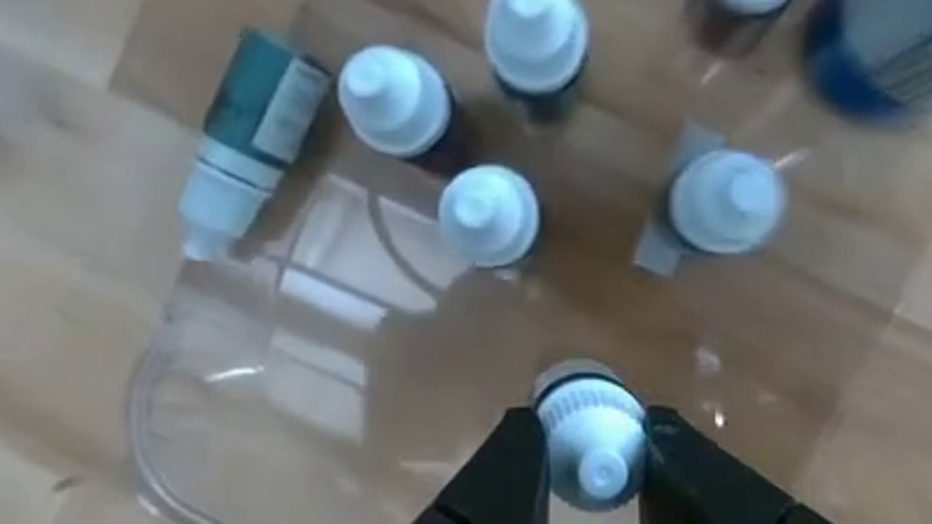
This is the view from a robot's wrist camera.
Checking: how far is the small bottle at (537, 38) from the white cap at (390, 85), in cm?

2.5

